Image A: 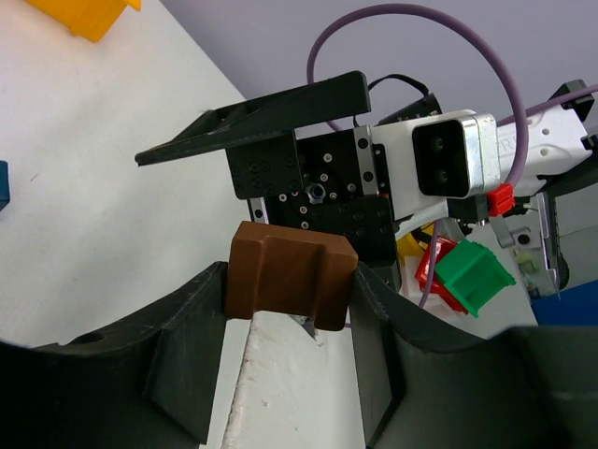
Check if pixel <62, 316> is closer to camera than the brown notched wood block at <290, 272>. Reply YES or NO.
NO
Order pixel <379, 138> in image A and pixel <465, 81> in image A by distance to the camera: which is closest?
Pixel <379, 138> in image A
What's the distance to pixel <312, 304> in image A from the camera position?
15.5cm
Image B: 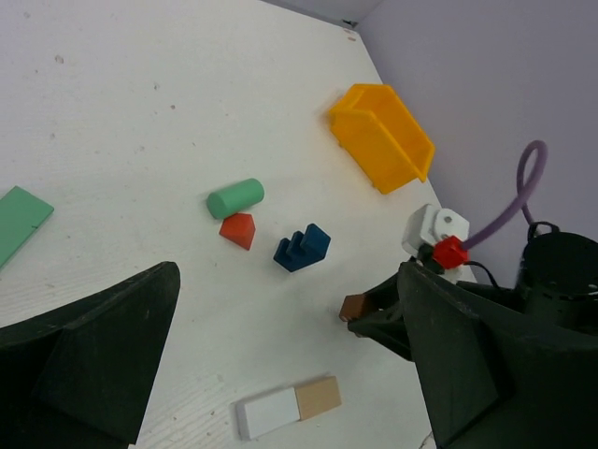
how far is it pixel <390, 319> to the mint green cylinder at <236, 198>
20.4cm
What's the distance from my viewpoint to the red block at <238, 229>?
38.7cm
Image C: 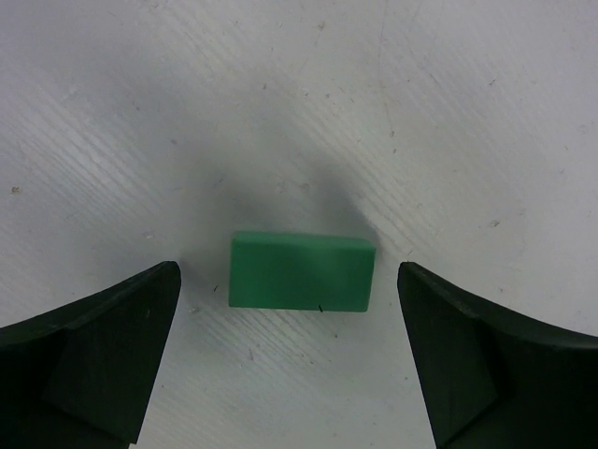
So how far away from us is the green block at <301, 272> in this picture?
14.8cm
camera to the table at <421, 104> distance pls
15.1cm
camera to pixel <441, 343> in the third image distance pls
10.3cm
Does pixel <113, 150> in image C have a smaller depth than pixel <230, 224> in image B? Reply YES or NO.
YES
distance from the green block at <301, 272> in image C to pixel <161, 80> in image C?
9.2cm
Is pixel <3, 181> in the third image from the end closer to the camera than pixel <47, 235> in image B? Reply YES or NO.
YES
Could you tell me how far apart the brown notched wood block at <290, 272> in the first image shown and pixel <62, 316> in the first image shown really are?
24.2cm
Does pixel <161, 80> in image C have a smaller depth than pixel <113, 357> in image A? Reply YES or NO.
NO
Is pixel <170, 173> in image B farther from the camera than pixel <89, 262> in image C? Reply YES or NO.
YES
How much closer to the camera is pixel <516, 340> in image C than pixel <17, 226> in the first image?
22.6cm
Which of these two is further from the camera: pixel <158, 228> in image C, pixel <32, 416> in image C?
Pixel <158, 228> in image C
